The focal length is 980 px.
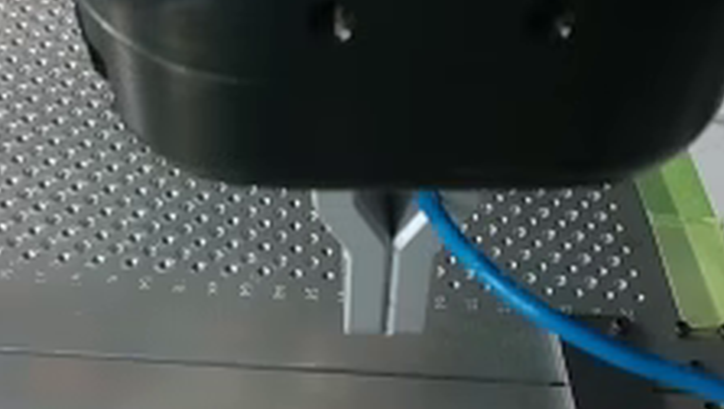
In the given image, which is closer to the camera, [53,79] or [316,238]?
[316,238]

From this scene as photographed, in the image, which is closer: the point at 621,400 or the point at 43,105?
the point at 621,400

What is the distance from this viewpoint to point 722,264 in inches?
26.39

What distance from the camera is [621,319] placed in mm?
614

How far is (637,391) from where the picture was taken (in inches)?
22.76

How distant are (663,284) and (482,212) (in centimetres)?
12.5

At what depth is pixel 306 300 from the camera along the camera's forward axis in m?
0.588

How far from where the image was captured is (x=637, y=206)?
2.291 feet

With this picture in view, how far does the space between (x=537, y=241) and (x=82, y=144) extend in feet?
1.007

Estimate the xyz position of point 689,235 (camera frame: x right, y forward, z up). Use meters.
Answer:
(0.223, 0.686, -0.022)

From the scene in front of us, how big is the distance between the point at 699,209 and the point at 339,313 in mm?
284

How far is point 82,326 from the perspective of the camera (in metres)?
0.546

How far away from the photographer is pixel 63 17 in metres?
0.738

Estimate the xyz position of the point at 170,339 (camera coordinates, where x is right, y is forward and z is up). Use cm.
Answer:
(-10.8, 55.0, -7.6)

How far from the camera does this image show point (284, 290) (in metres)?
0.591

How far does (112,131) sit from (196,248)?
0.386ft

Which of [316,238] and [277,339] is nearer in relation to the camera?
[277,339]

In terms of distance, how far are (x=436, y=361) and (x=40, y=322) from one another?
227mm

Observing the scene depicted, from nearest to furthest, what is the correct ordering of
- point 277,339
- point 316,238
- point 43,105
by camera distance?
point 277,339
point 316,238
point 43,105

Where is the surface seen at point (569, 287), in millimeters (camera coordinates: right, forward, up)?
(132, 632, -53)

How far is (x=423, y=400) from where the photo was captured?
55.1cm

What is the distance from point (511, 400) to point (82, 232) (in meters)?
0.275

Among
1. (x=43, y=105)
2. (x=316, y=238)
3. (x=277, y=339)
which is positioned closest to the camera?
(x=277, y=339)
